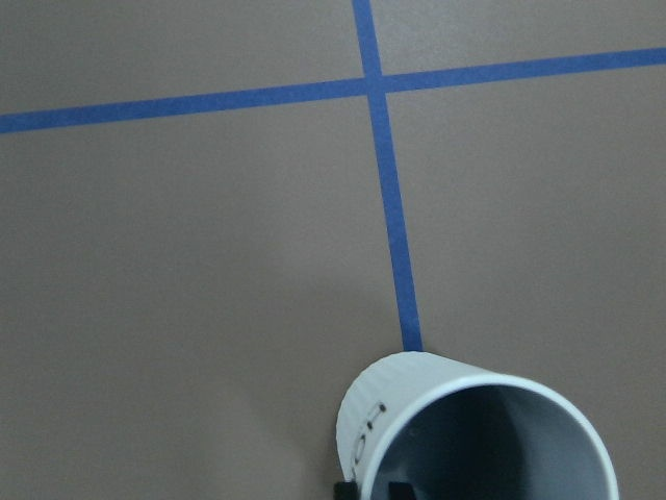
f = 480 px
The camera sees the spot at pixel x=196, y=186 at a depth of 9.8 inches.
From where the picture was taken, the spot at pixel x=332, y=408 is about 9.4 inches away.
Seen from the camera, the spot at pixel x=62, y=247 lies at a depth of 9.5 inches.
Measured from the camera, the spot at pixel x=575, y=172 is 10.3 inches away.
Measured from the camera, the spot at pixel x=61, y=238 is 9.5 inches away.
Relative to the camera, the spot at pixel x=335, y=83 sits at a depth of 10.2 inches.
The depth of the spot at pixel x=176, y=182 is 9.8 inches.
